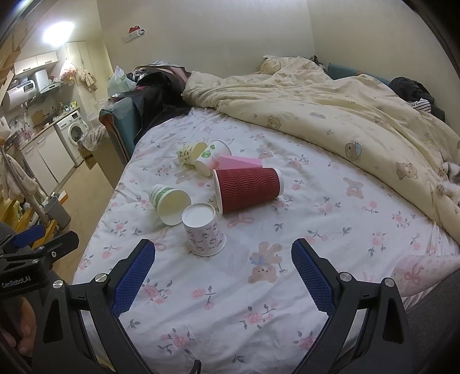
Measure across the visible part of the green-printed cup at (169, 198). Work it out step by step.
Physical size ≈ 6.3 cm
Edges: (159, 218), (175, 188)
Size in pixels = √((175 − 159)² + (218 − 188)²) = 34 px
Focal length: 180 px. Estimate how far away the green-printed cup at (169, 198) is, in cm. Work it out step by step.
Depth = focal length × physical size / size in pixels = 180 × 6.3 / 34 = 33.4 cm
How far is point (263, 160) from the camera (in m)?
0.47
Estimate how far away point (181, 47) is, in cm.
120.6
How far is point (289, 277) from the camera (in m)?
0.23
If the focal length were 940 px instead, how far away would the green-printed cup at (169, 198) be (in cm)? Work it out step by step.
Depth = focal length × physical size / size in pixels = 940 × 6.3 / 34 = 174.2 cm
